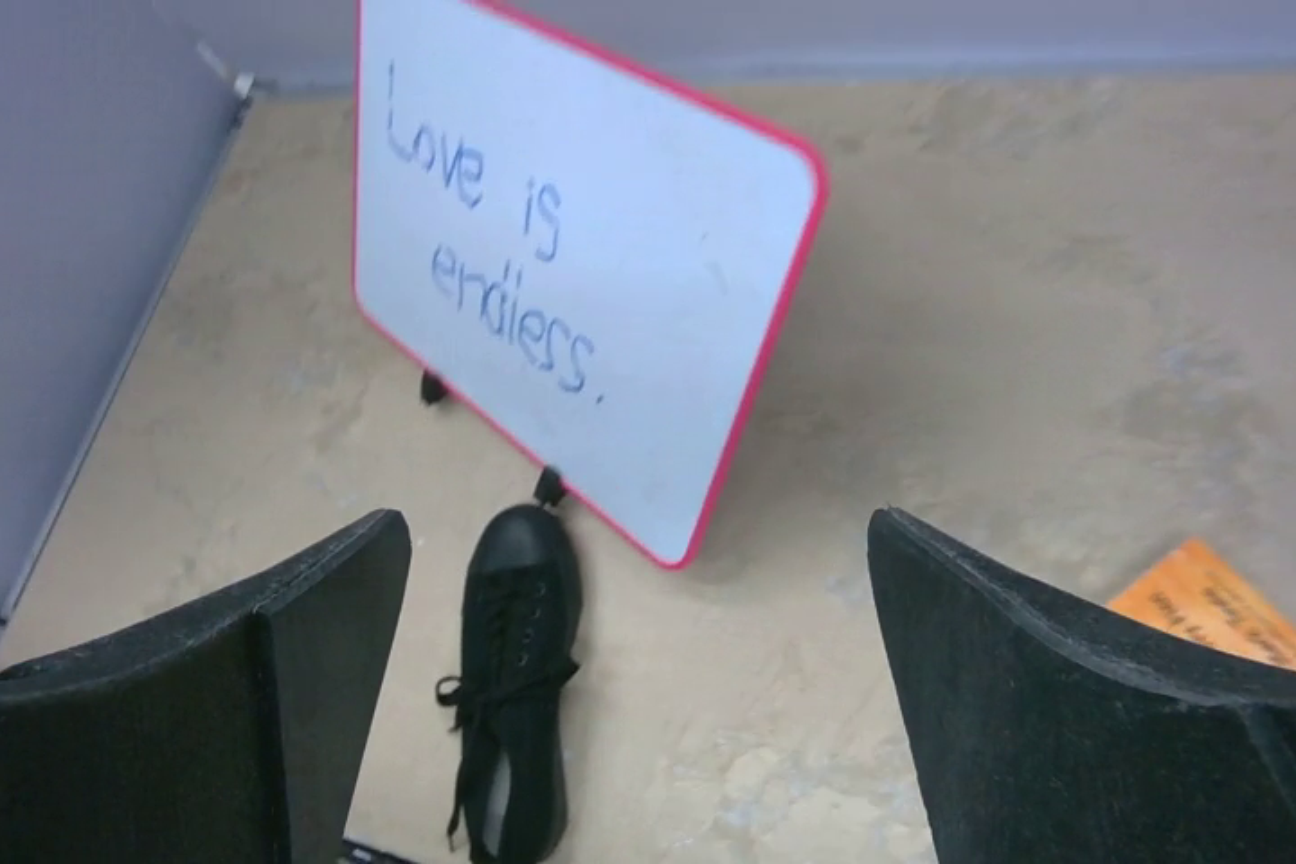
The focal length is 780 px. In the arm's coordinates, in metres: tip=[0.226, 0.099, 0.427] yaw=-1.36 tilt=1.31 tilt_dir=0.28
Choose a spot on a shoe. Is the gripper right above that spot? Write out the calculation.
Shoe: at (521, 611)
Spot straight below the gripper: (805, 708)
Gap right in the image ≈ -0.189 m
Gap up in the image ≈ 0.067 m
Image right, in the arm's axes = (cos(yaw), sin(yaw)) = (cos(-1.36), sin(-1.36)) = (0.209, -0.978)
Image up, in the arm's axes = (-sin(yaw), cos(yaw)) = (0.978, 0.209)
Move = gap right · image right + gap up · image up = -0.189 · (0.209, -0.978) + 0.067 · (0.978, 0.209) = (0.026, 0.199) m
Target = tip + move = (0.226, 0.099) + (0.026, 0.199) = (0.252, 0.298) m
Length of the move = √(0.026² + 0.199²) = 0.201 m
Lined up (within 0.02 m)? 0.201 ≥ 0.02, so no
